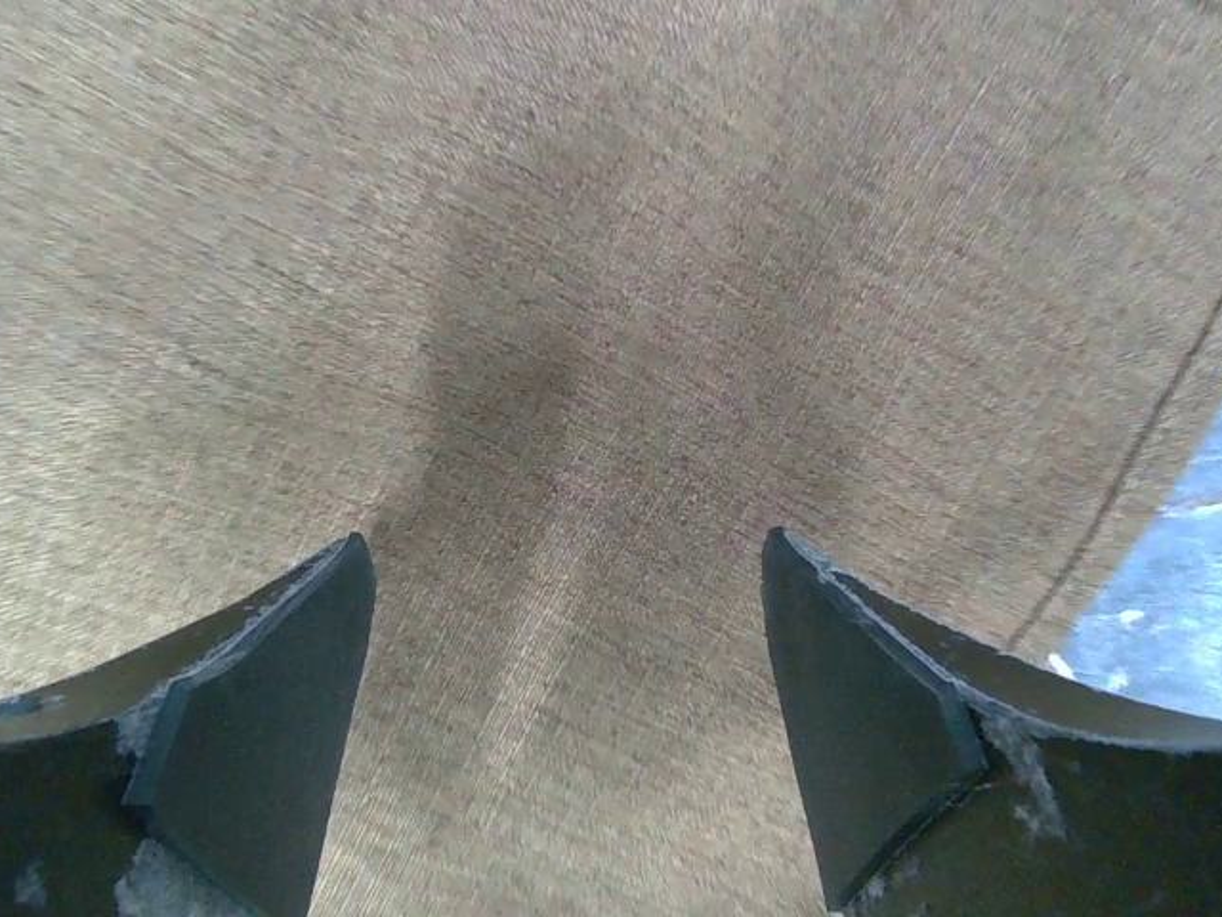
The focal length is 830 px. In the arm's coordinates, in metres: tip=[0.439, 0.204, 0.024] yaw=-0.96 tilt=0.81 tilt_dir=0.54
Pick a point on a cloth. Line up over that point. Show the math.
Cloth: pixel (558, 291)
Going straight down, the gripper lands at: (562, 542)
Error right in the image ≈ -0.001 m
Error up in the image ≈ 0.049 m
Image right, in the arm's axes = (cos(yaw), sin(yaw)) = (cos(-0.96), sin(-0.96)) = (0.574, -0.819)
Image up, in the arm's axes = (-sin(yaw), cos(yaw)) = (0.819, 0.574)
Move = error right × image right + error up × image up = -0.001 × (0.574, -0.819) + 0.049 × (0.819, 0.574) = (0.040, 0.029) m
New position = tip + move = (0.439, 0.204) + (0.040, 0.029) = (0.479, 0.233) m
Length of the move = √(0.040² + 0.029²) = 0.049 m
Lined up to begin with (within 0.02 m)? 0.049 ≥ 0.02, so no
